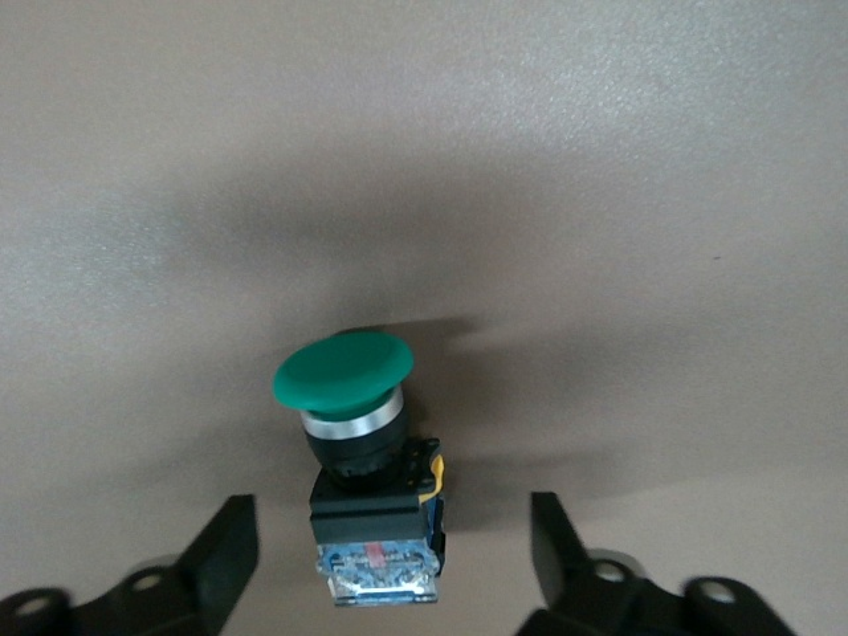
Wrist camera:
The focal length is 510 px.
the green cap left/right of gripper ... Left
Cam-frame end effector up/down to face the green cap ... Up
